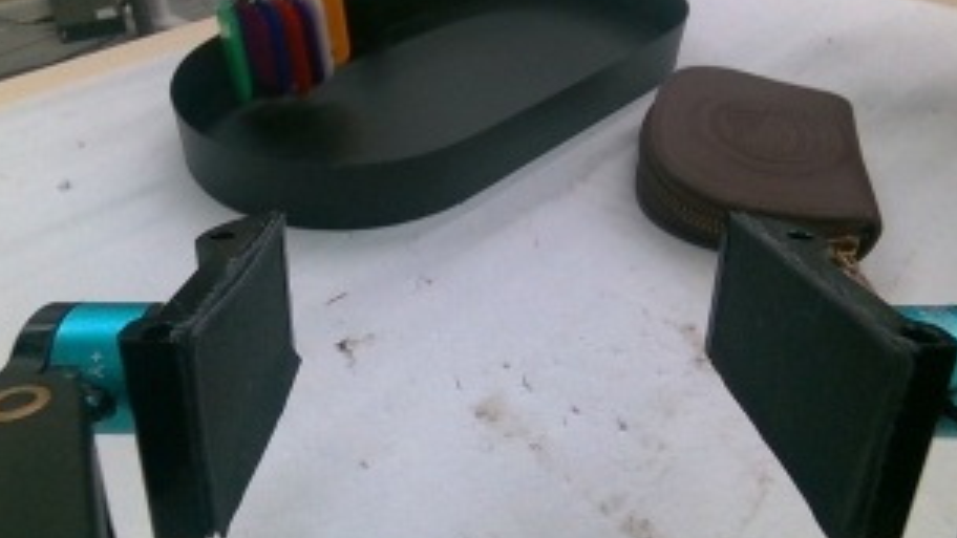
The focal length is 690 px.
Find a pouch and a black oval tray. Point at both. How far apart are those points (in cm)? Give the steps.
Pouch: pixel (760, 158), depth ≈ 25.8 cm
Black oval tray: pixel (436, 184), depth ≈ 26.5 cm
Gap in the image plane ≈ 12.3 cm
Depth gap = 26.5 − 25.8 = 0.7 cm
Total distance = √(gap in the image plane² + depth gap²) = √(12.3² + 0.7²) = 12.3 cm
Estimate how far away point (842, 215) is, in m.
0.24
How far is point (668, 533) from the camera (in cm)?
17.3
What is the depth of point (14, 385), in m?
0.07
